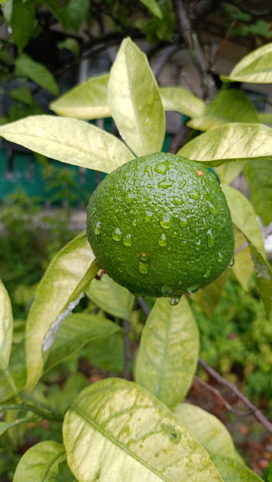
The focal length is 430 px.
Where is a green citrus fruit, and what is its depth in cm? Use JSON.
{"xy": [160, 226], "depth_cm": 15.9}
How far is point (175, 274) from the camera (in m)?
0.164
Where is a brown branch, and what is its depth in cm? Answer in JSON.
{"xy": [220, 397], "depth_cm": 24.8}
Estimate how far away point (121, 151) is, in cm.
18.9
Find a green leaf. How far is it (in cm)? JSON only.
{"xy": [54, 299], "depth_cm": 18.5}
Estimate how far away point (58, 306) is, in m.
0.184
